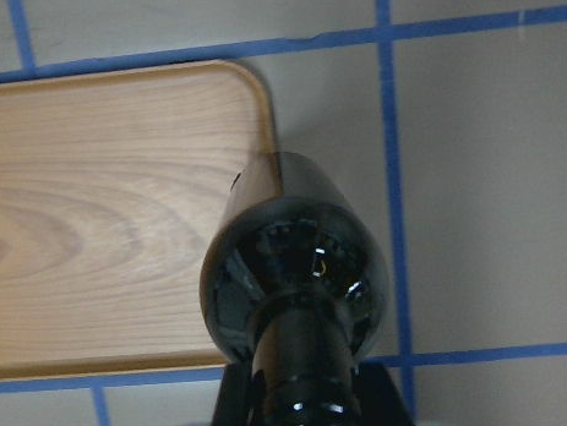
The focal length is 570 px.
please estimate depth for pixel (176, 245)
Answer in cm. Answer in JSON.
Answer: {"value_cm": 41.6}
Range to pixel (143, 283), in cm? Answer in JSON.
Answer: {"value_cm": 42.5}
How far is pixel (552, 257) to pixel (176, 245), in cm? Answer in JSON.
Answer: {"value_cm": 27.2}
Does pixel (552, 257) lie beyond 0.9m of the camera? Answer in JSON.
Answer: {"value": false}
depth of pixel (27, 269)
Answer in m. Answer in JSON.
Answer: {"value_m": 0.423}
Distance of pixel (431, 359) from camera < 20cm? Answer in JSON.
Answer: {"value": false}
